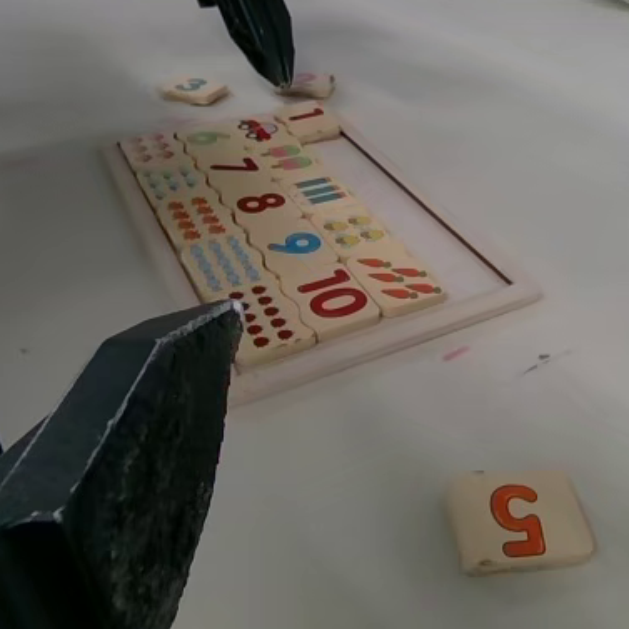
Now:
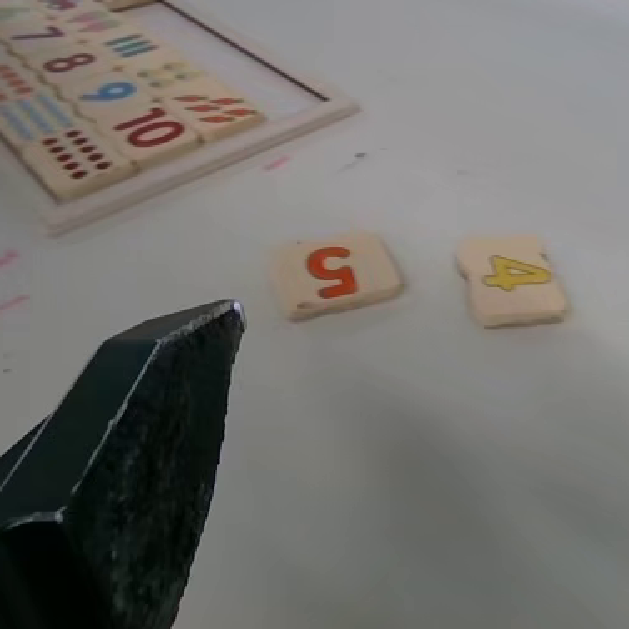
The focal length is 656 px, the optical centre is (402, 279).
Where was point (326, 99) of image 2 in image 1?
[509, 281]
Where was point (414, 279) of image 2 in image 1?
[606, 541]
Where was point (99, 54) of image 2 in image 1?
[289, 196]
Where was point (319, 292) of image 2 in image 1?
[503, 547]
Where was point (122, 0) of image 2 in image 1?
[312, 135]
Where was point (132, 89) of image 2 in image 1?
[318, 243]
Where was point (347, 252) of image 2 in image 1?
[534, 496]
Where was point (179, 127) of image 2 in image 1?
[361, 297]
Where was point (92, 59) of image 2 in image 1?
[282, 201]
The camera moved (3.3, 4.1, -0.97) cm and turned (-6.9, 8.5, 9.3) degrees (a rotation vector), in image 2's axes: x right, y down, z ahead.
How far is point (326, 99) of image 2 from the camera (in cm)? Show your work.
In image 1: (509, 281)
Lens distortion: small
Corrected for the turn = (509, 281) rotated by (6.9, -8.5, -9.3) degrees = (404, 193)
Parallax in y = 193 − 99 = 94 px
Pixels from centre = 193 − 279 = -86 px
Depth = (focal length × move down − pixels from centre × move ahead) ÷ parallax = (656 × 4.1 − (-86) × (-0.97)) ÷ 94 = (2689.6 − 83.42) ÷ 94 = 2606.18 ÷ 94 = 27.7 cm
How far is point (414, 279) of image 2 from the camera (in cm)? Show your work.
In image 1: (606, 541)
Lens distortion: small
Corrected for the turn = (606, 541) rotated by (6.9, -8.5, -9.3) degrees = (528, 420)
Parallax in y = 420 − 279 = 141 px
Pixels from centre = 420 − 279 = 141 px
Depth = (focal length × move down − pixels from centre × move ahead) ÷ parallax = (656 × 4.1 − 141 × (-0.97)) ÷ 141 = (2689.6 − (-136.77)) ÷ 141 = 2826.37 ÷ 141 = 20.0 cm
